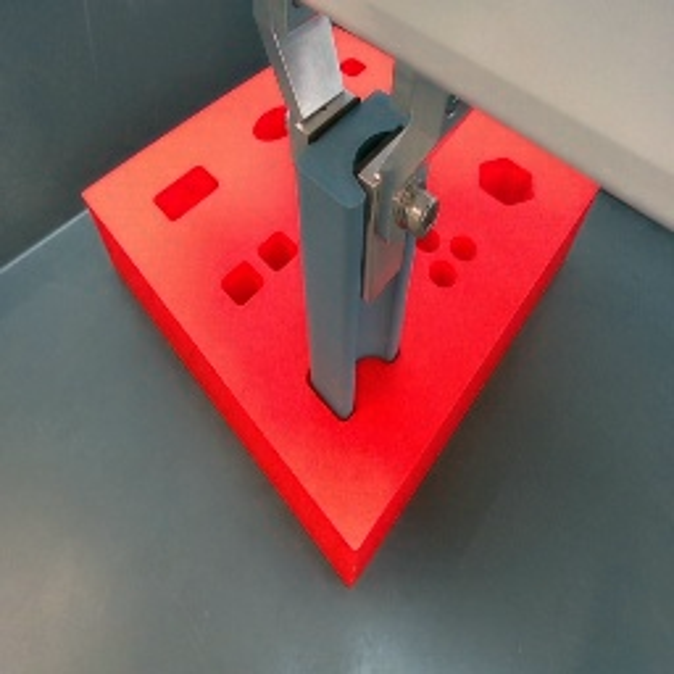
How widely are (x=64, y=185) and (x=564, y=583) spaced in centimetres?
36.7

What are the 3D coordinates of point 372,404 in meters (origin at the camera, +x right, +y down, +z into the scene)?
(0.019, 0.022, 0.183)

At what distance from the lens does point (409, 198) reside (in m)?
0.114

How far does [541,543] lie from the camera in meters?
0.203

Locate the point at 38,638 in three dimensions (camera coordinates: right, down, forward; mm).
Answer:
(-131, 102, 184)

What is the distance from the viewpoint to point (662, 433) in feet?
0.755

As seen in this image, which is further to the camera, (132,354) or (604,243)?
(604,243)

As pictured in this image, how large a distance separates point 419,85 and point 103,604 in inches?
8.26

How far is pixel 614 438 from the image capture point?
0.229 metres

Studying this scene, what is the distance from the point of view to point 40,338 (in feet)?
0.851

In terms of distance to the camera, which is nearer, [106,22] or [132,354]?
[132,354]

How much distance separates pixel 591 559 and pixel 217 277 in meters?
0.216

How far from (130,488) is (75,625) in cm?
5.0

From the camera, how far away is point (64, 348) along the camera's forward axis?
0.840 ft

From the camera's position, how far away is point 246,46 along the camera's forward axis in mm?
367

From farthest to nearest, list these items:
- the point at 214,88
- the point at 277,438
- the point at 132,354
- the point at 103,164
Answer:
1. the point at 214,88
2. the point at 103,164
3. the point at 132,354
4. the point at 277,438

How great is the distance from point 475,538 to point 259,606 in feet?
0.354

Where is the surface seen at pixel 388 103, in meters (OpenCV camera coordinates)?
(0.019, -0.056, 0.132)

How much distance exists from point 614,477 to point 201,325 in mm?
225

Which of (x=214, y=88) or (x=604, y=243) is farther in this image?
(x=214, y=88)

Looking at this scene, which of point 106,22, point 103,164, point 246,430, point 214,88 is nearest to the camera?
point 246,430

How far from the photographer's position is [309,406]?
0.182 m

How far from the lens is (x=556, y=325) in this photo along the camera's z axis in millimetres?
266
